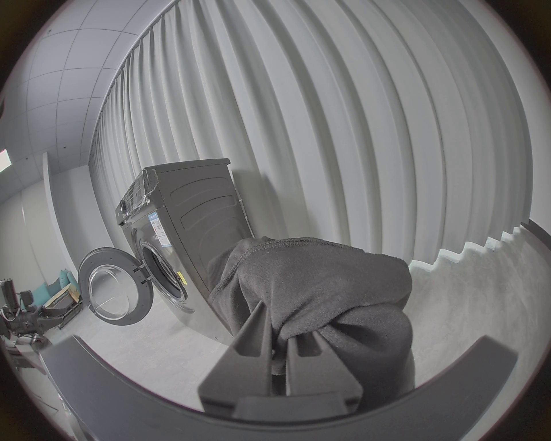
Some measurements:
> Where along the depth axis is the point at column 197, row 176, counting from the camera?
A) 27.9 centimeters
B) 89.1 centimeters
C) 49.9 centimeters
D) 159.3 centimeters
C
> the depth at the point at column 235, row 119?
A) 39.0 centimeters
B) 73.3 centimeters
B
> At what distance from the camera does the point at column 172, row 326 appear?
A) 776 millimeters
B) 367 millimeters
A
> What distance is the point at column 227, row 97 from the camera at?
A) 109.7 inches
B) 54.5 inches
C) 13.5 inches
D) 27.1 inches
D
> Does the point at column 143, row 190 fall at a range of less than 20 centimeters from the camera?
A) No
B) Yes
A
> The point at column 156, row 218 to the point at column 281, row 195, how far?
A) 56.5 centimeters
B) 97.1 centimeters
A
